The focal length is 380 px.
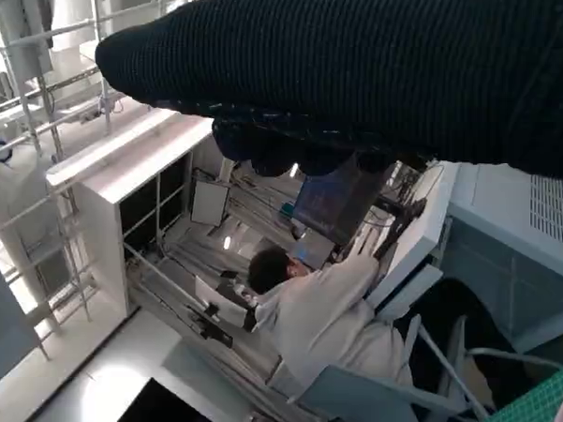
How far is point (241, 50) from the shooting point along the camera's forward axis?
0.072 metres

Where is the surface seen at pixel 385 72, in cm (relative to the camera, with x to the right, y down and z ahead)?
(1.7, -2.3, 6.3)

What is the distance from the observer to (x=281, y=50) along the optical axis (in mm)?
69

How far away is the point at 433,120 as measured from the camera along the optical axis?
63 millimetres

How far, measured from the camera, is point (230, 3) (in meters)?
0.074

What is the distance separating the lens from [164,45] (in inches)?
3.14

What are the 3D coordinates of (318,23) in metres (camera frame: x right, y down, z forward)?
(0.006, -0.033, 0.066)

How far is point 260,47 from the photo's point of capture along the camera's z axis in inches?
2.77

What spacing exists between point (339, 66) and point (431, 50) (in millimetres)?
15

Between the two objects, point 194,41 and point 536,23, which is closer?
point 536,23

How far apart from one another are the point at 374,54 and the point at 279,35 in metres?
0.018

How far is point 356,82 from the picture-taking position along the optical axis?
2.59 inches

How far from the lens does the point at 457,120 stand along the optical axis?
6.1cm
